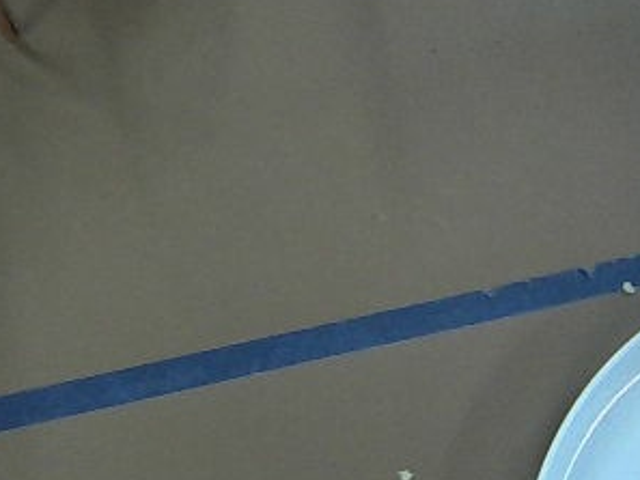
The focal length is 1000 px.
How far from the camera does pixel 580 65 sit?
33.2 centimetres

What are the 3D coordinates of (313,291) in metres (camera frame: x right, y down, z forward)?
(-0.002, 0.016, 0.310)

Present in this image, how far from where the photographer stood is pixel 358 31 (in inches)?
12.68

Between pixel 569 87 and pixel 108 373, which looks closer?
pixel 108 373

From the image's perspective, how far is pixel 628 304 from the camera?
0.325m

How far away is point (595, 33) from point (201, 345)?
165 millimetres

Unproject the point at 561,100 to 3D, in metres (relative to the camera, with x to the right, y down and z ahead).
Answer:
(0.078, -0.046, 0.329)

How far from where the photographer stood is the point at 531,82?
328 millimetres

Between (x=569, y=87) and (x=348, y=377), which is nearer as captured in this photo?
(x=348, y=377)

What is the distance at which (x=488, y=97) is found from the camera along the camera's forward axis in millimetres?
326

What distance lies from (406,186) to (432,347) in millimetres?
50

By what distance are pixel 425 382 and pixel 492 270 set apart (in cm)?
4.1

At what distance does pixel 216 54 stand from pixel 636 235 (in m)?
0.146

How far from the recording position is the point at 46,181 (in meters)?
0.302

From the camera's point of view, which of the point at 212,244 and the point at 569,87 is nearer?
the point at 212,244

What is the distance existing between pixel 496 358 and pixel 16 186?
15.6 centimetres

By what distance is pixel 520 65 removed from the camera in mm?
329

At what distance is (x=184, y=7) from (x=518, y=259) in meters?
0.133

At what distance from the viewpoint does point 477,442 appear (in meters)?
0.312

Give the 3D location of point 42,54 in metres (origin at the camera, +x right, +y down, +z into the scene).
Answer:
(-0.087, -0.058, 0.306)

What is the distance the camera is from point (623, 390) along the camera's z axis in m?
0.314
